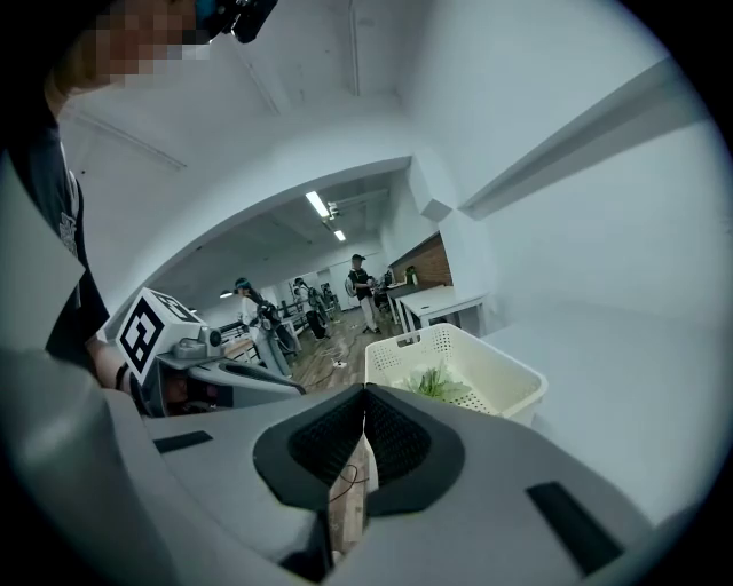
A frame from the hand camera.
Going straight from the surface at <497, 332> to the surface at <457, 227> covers 1.1 meters.
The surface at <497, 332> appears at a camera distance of 0.6 meters.
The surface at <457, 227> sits 1.3 meters from the camera.
